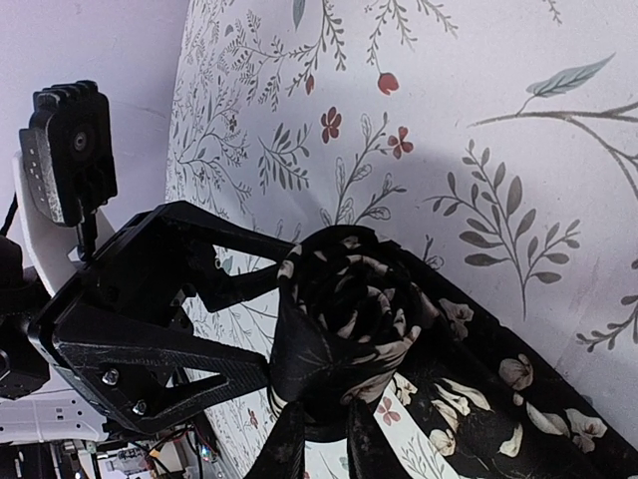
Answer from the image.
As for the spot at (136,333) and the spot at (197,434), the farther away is the spot at (197,434).
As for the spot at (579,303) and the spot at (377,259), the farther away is the spot at (377,259).
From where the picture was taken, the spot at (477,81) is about 95 mm away.
